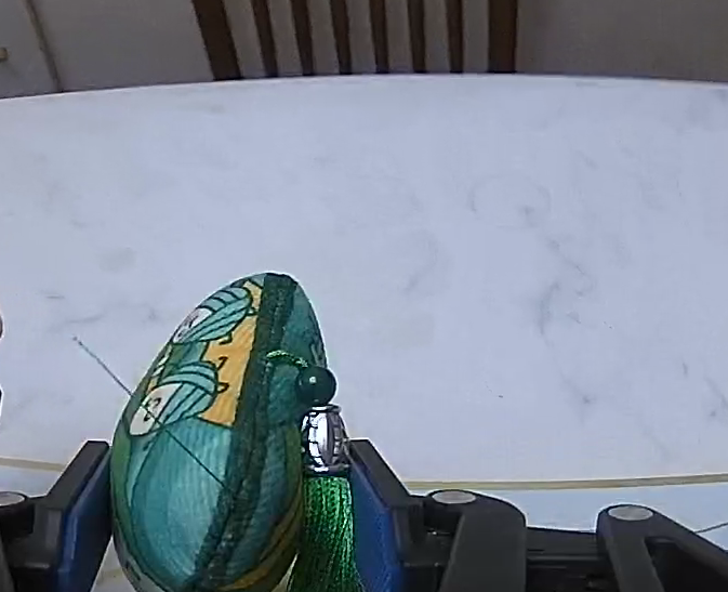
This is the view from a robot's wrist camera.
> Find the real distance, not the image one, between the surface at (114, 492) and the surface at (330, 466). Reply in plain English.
The estimated distance from the surface at (330, 466) to the surface at (114, 492) is 3.4 cm.
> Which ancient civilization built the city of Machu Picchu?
The Inca civilization built Machu Picchu.
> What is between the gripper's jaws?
A green patterned pouch with a tassel
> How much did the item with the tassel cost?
The photo doesn't show a price, so I can't tell.
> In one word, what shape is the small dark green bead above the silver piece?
Round
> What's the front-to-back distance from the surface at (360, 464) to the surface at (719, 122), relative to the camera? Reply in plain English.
The additional distance from the camera to the surface at (719, 122), beyond the surface at (360, 464), is 33.1 cm.
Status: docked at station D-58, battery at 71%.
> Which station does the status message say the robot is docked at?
Station D-58
